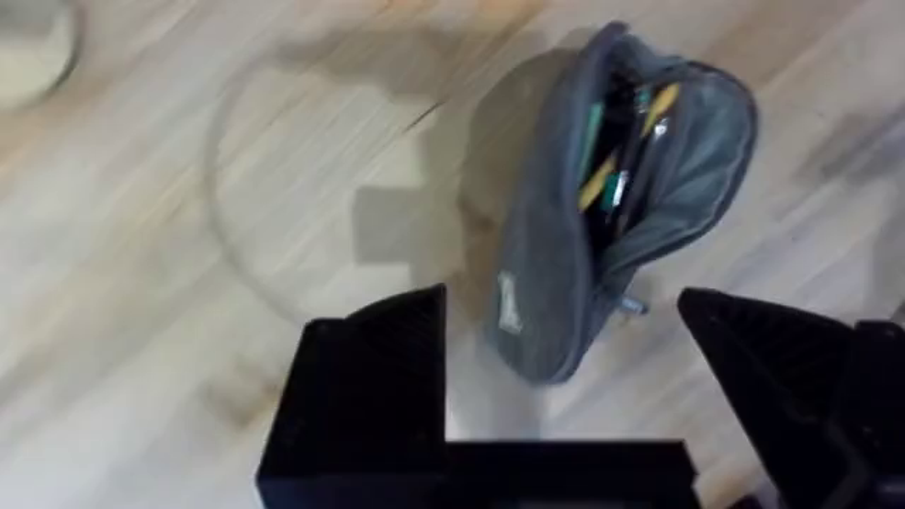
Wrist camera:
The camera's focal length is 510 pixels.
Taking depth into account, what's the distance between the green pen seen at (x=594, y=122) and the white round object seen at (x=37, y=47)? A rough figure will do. around 13 in
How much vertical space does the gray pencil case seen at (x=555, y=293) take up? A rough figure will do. around 3 in
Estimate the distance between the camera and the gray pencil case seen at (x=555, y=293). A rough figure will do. around 12 in
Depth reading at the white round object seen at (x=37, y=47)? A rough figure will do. around 12 in
